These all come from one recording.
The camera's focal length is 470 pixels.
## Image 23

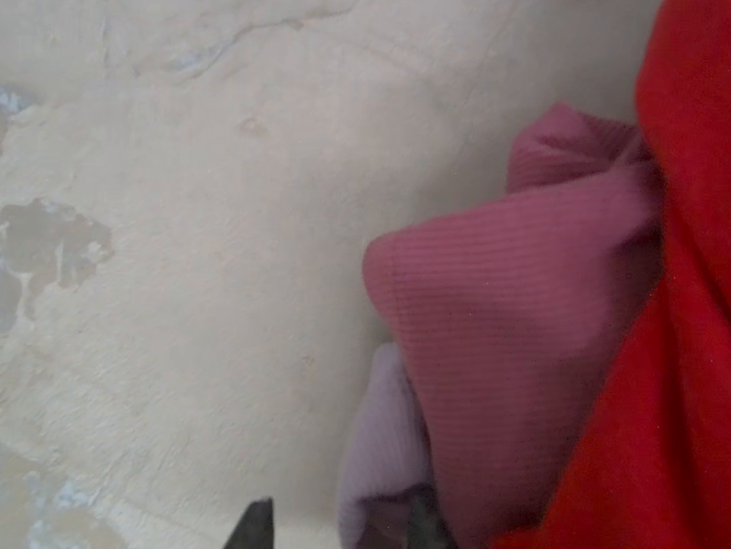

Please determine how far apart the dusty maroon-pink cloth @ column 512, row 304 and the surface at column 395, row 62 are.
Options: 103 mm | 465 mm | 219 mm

103 mm

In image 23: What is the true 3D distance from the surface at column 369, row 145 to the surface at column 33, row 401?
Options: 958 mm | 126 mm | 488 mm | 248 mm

126 mm

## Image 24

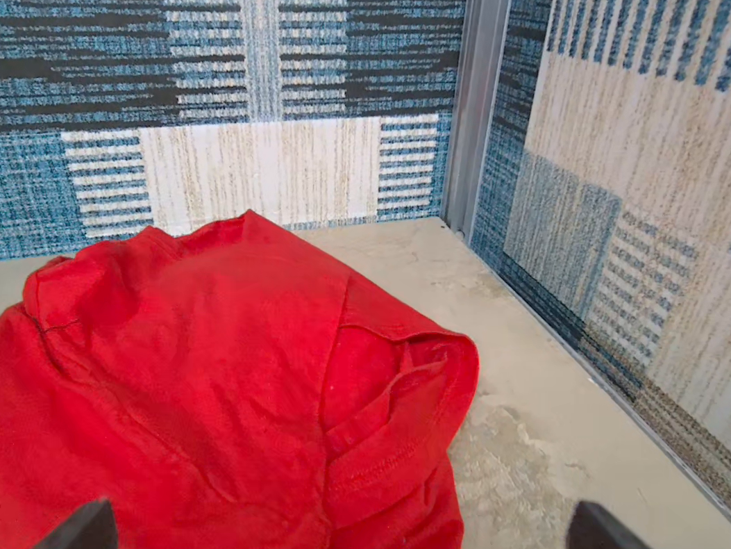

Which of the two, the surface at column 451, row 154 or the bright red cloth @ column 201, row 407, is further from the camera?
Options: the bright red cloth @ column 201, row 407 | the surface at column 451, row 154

the surface at column 451, row 154

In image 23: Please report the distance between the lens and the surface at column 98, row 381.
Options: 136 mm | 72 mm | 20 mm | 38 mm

136 mm

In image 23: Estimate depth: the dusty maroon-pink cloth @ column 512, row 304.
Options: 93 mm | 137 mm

93 mm

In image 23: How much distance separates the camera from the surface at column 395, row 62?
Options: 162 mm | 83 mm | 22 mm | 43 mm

162 mm

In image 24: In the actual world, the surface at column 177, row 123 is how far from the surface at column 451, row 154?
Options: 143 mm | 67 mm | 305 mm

305 mm

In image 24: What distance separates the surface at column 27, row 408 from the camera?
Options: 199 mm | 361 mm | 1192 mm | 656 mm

199 mm

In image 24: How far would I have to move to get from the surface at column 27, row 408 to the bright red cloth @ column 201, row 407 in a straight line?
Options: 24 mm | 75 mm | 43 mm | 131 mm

75 mm

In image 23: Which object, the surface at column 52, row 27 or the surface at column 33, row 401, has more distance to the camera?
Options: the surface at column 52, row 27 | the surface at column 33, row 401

the surface at column 52, row 27

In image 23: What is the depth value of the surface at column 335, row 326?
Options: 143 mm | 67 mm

143 mm

